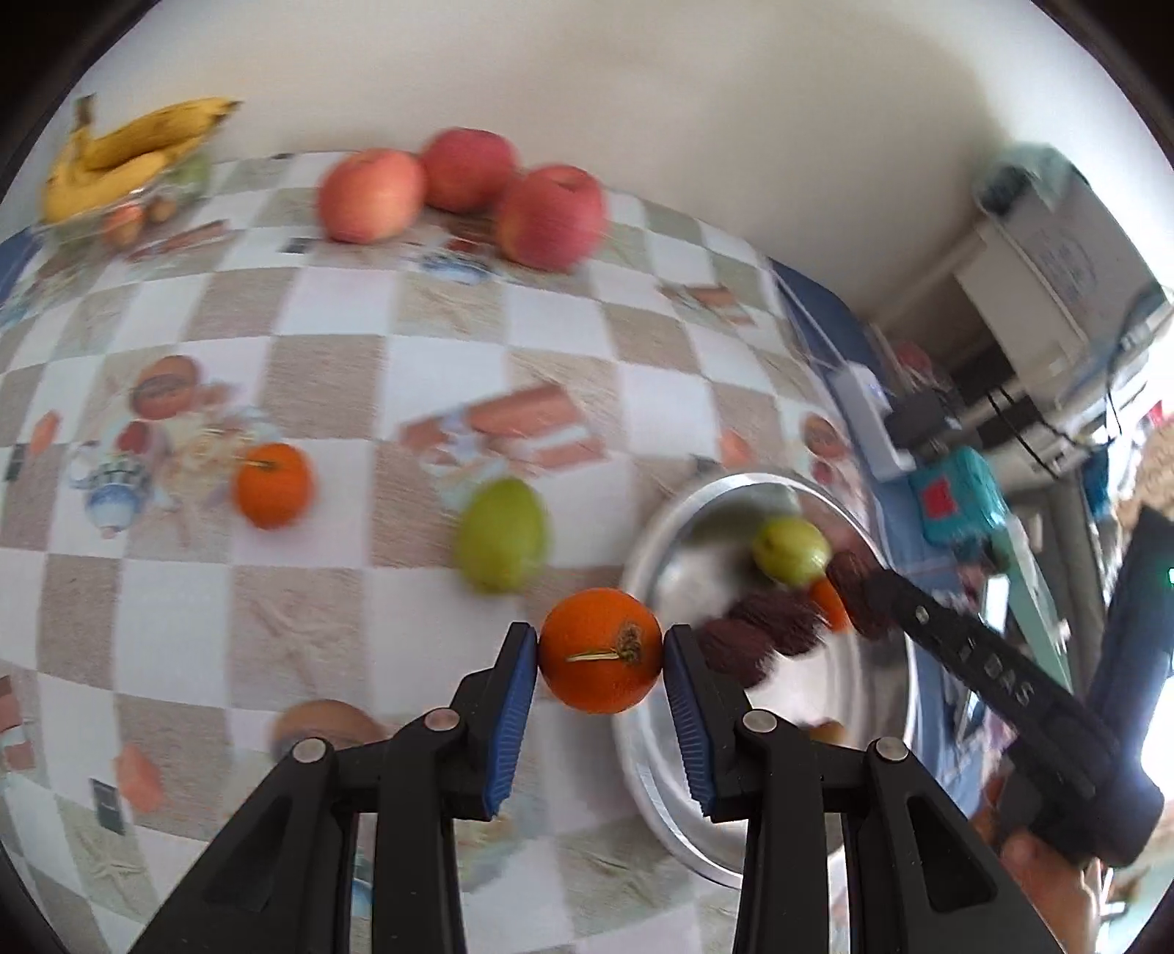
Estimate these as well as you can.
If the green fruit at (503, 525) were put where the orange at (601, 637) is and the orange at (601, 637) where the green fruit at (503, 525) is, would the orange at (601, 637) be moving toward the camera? no
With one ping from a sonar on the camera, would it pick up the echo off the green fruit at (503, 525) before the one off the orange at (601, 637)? no
